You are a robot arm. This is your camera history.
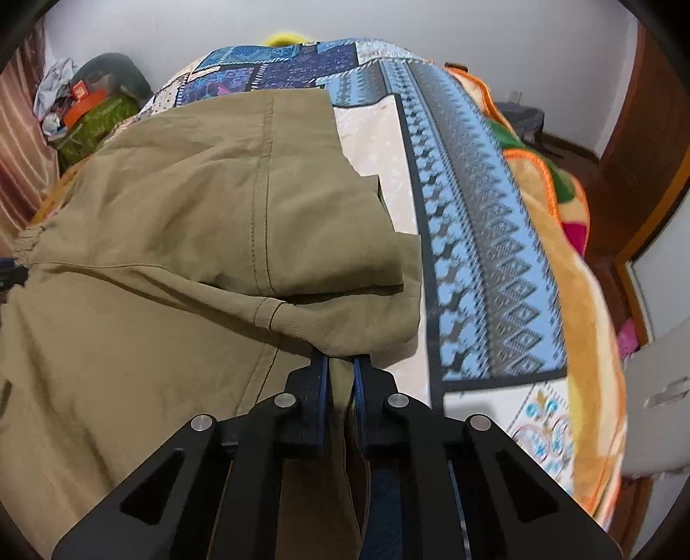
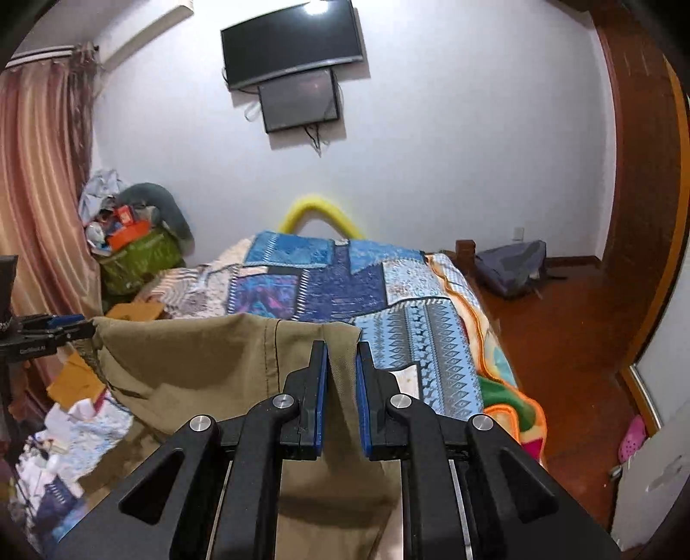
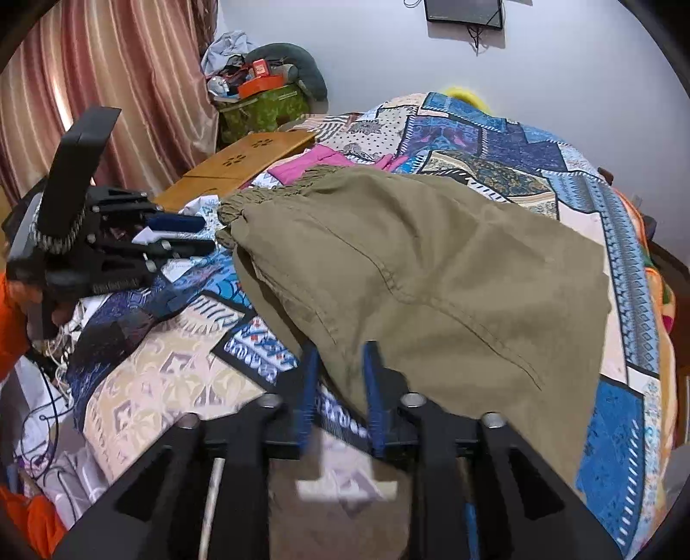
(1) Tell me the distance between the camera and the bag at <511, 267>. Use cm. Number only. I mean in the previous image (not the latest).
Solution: 117.5
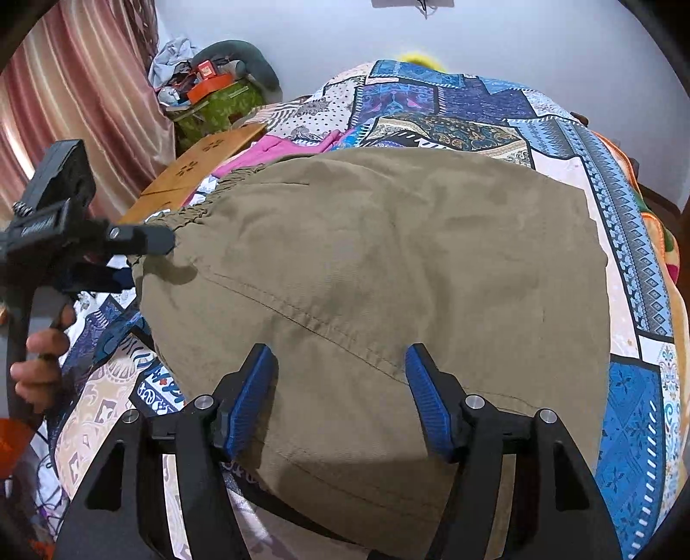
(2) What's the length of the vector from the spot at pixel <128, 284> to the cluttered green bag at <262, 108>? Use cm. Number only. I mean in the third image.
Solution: 153.2
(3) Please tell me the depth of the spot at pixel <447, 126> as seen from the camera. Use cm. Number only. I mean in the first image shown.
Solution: 19.6
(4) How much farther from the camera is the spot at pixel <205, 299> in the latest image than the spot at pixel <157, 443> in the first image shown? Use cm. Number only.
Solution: 6.1
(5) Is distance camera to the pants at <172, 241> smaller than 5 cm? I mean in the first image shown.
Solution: No
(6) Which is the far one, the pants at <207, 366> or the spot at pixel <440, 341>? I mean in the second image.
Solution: spot at pixel <440, 341>
